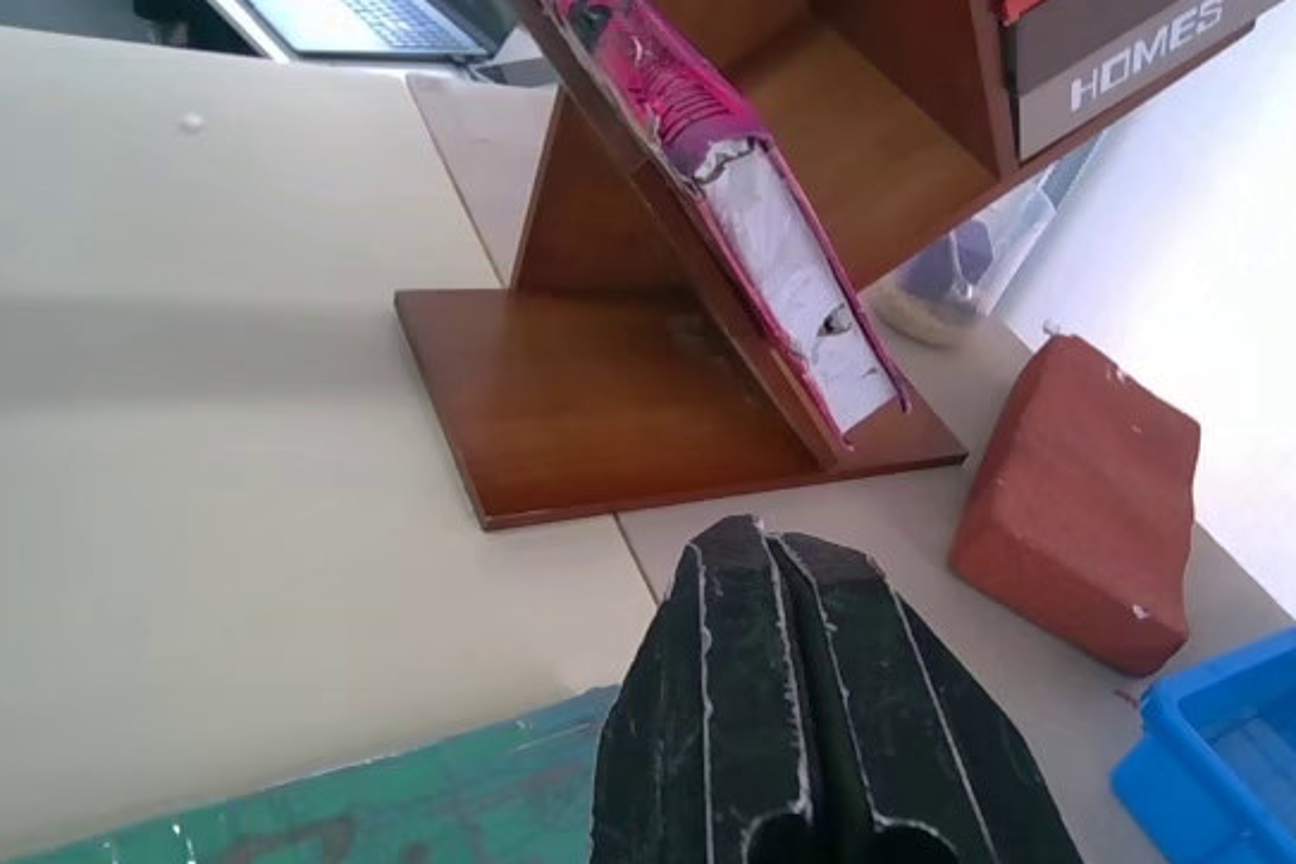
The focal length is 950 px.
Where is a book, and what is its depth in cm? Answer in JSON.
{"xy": [695, 127], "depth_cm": 25.5}
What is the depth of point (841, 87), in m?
0.44
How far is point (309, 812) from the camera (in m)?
0.27
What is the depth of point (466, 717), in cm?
32.7
